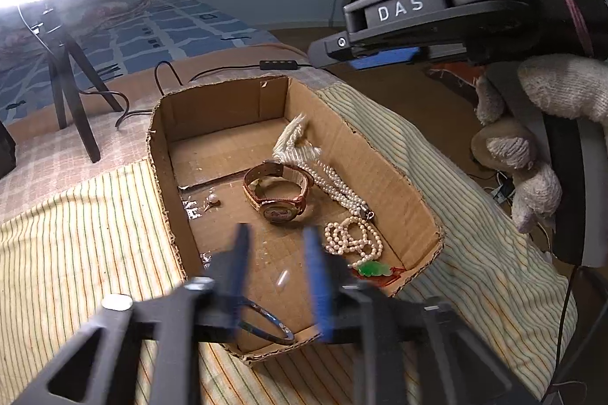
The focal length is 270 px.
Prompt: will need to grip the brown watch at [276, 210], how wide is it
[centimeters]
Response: 6.1 centimeters.

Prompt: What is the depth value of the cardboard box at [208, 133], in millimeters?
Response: 316 millimeters.

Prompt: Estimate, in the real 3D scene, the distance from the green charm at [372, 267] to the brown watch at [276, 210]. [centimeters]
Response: 9.3 centimeters.

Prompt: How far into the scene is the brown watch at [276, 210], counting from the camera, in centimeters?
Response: 22.5 centimeters.

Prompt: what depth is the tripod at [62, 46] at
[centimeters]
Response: 22.5 centimeters.

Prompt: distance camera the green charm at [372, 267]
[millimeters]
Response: 199 millimeters.

